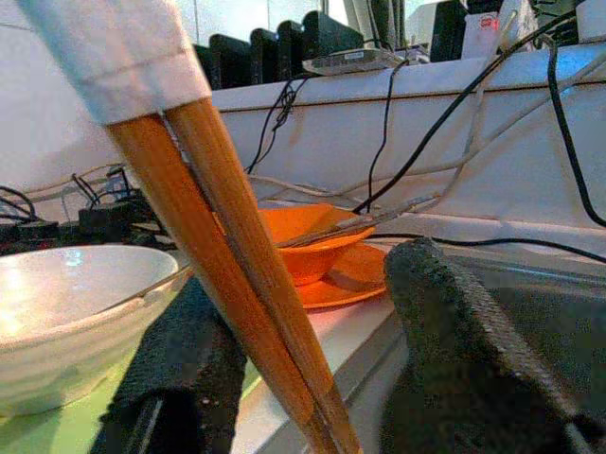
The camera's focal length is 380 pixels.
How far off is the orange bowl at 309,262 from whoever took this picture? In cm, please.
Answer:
approx. 34.0 centimetres
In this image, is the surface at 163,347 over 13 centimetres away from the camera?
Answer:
no
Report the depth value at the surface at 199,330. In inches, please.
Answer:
approx. 2.7 inches
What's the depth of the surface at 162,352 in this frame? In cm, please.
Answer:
approx. 6.3 centimetres
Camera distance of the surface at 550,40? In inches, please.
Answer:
approx. 15.4 inches
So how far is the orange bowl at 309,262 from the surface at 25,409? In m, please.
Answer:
approx. 0.217 metres
